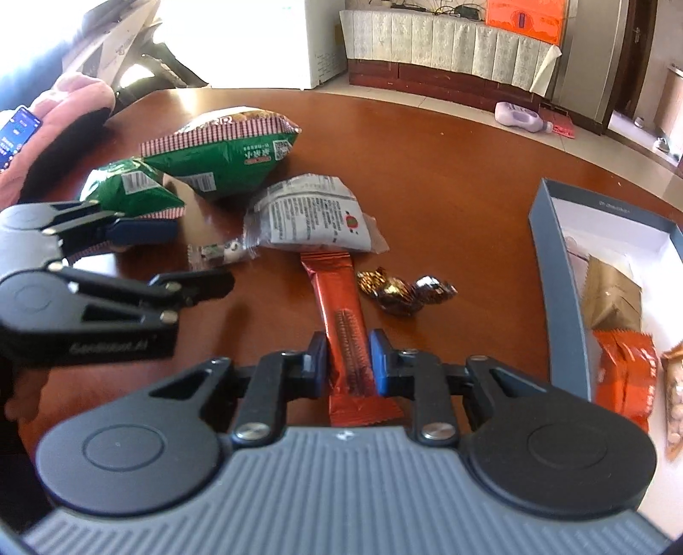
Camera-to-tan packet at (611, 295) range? 14.8 cm
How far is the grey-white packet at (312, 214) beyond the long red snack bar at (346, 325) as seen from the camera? 5.7 cm
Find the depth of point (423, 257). 21.9 cm
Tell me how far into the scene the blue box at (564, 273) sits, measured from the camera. 15.9 cm
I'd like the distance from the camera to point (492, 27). 120.0 cm
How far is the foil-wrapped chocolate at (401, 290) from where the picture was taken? 18.0 cm
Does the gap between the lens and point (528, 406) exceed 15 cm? no
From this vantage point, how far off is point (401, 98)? 164.5 cm
